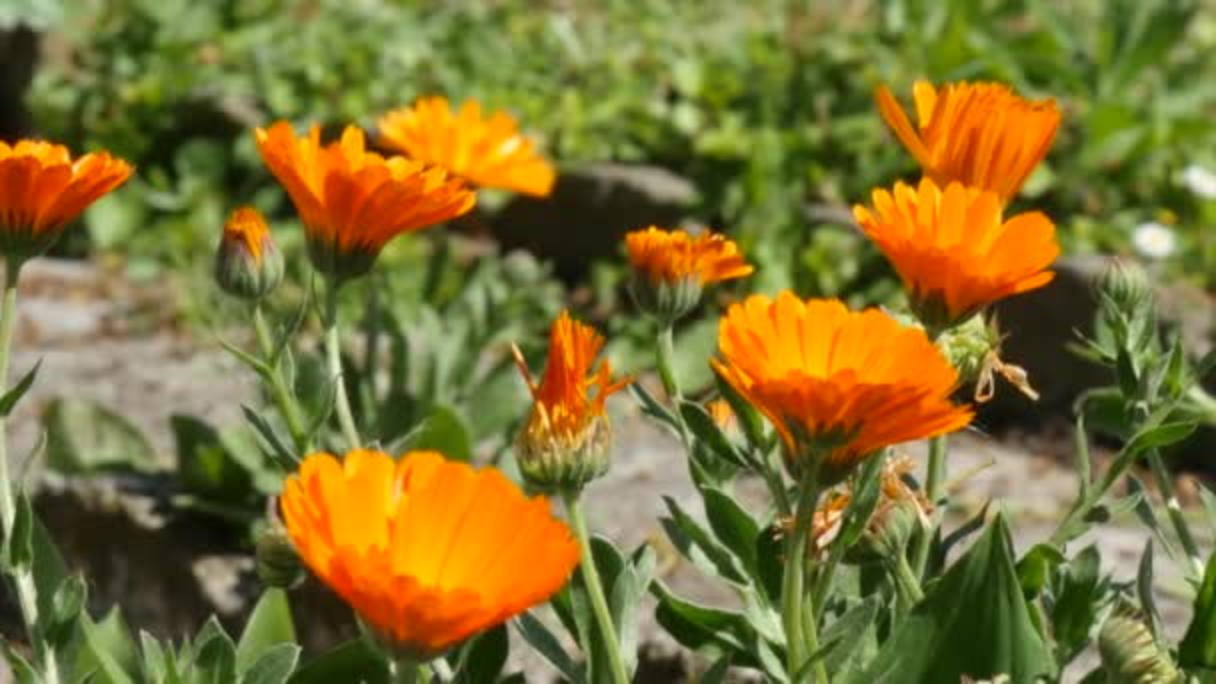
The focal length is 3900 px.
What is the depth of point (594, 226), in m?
2.011
